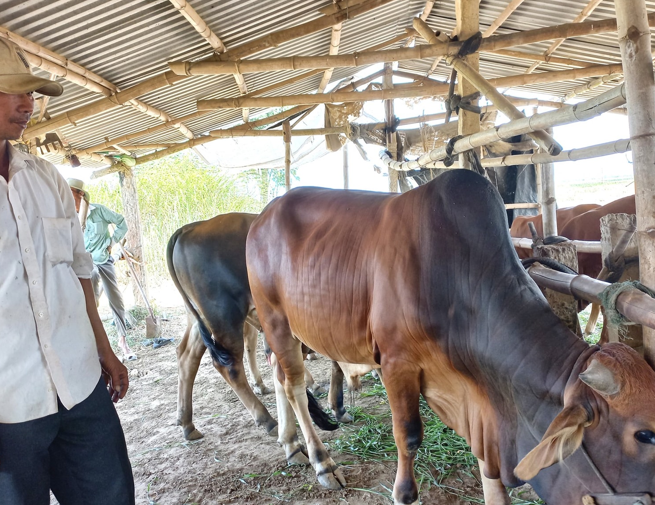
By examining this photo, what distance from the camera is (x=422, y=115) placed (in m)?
8.17

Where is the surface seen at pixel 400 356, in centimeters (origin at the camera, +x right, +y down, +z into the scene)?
(35, 51, 241)

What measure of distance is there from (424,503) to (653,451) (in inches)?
57.4

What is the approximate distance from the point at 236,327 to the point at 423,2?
18.4 ft

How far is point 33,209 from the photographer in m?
1.76

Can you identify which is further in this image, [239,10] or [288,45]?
[288,45]

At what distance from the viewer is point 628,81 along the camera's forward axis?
1.81m

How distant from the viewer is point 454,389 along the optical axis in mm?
2333

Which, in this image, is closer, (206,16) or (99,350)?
(99,350)

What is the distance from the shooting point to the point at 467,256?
2.22m

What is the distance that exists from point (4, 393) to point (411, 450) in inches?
72.2

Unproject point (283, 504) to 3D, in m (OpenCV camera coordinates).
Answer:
(-0.26, 1.47, 2.82)

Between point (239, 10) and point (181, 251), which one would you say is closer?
point (181, 251)

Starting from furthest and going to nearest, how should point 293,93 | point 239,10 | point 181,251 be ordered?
1. point 293,93
2. point 239,10
3. point 181,251

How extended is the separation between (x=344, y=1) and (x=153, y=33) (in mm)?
2002

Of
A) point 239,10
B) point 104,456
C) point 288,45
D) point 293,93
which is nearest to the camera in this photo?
point 104,456

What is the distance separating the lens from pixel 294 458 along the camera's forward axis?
10.9 feet

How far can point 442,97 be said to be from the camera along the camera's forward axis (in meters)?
8.04

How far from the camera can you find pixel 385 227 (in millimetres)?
2647

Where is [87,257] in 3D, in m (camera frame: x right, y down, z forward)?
(-1.00, 0.02, 2.03)

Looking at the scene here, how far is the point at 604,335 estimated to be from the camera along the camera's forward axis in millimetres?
2485

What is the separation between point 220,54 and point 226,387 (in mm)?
3449

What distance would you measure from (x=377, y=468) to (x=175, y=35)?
4.15 meters
